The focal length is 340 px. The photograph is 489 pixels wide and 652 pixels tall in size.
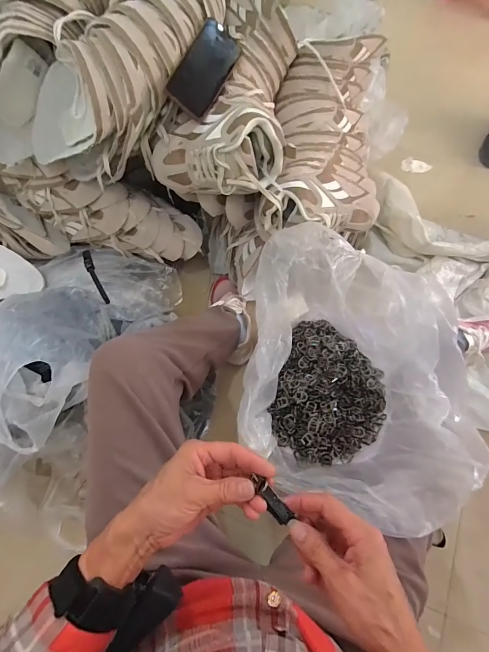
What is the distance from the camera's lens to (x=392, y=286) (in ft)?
1.671

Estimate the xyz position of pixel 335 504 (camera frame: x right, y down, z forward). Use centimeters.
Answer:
(7.6, 14.9, 28.4)

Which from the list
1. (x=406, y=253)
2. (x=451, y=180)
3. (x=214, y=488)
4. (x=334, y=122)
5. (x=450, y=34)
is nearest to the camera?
(x=214, y=488)

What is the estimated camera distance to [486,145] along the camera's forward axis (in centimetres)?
111.0

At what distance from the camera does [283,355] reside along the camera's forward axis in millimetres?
502

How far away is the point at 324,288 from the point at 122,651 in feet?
1.740

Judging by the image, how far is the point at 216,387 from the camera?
2.580ft

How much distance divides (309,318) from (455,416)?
279 mm

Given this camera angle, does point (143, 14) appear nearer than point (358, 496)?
No

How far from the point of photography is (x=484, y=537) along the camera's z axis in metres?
0.742

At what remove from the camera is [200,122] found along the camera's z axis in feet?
1.948

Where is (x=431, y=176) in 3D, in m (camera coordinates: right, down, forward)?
(0.629, -0.502, 1.137)

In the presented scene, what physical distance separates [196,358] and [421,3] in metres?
1.923

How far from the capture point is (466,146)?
3.759 ft

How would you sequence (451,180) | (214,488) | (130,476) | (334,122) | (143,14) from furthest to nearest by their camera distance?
(451,180) > (334,122) > (143,14) > (130,476) > (214,488)

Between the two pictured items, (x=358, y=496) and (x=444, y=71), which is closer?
(x=358, y=496)

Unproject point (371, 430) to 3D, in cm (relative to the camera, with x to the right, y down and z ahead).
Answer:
(21.3, 17.6, 56.7)

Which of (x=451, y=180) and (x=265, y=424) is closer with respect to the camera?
(x=265, y=424)

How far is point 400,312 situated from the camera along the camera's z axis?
49.2cm

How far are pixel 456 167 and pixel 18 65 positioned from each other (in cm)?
123.3

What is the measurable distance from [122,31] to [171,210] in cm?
33.8

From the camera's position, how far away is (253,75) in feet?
2.019

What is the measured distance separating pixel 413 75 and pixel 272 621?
63.88 inches
